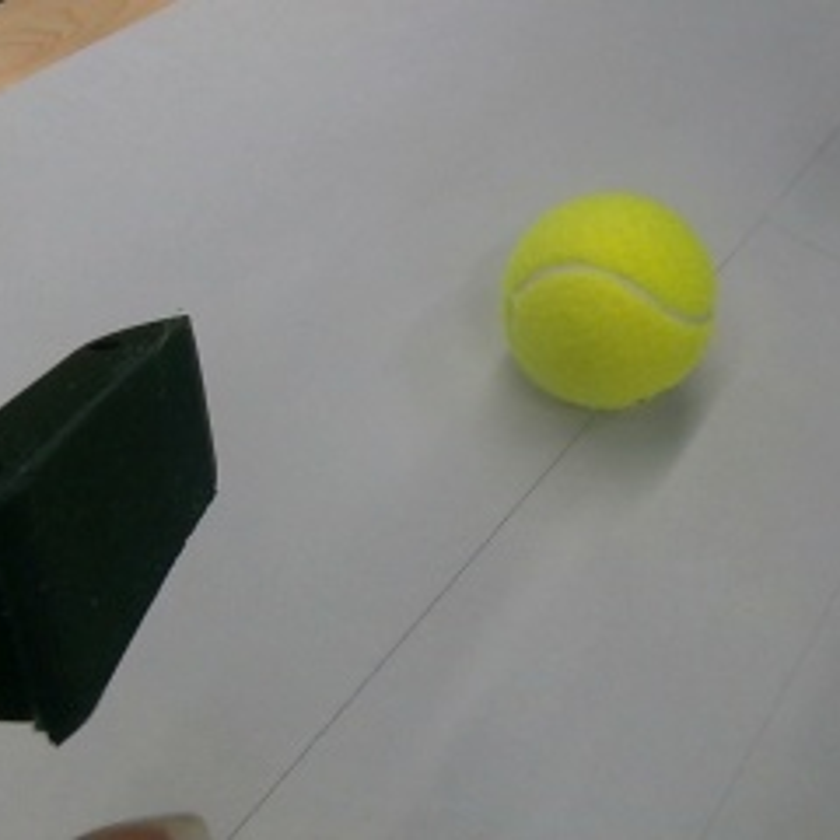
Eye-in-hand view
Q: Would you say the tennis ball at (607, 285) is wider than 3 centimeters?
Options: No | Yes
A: Yes
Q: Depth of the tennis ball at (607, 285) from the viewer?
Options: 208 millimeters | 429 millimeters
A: 208 millimeters
